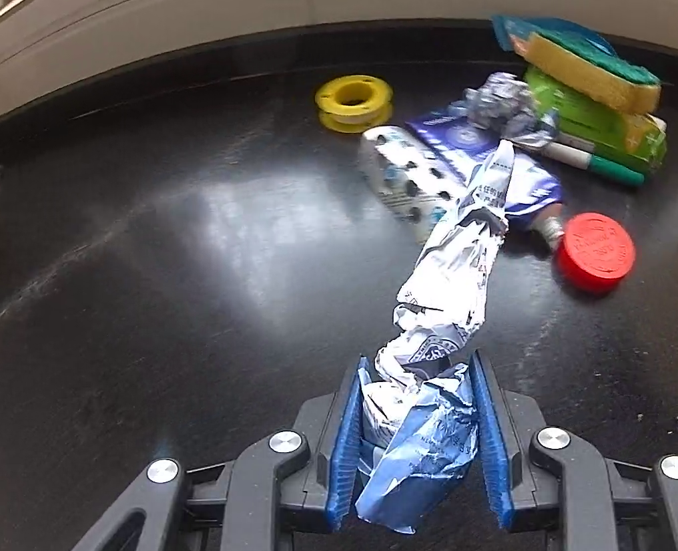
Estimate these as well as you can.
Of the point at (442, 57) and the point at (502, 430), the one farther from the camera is the point at (442, 57).
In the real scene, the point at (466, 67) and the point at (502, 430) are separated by 35.4 centimeters, point to point.
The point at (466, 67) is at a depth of 33.5 centimeters.
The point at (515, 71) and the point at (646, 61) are 15.7 centimeters apart.
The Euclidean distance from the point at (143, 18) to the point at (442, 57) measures 30.5 centimeters.
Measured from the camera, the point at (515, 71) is 32.9 centimeters away.
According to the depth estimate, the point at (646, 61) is 29.4 centimeters from the camera.
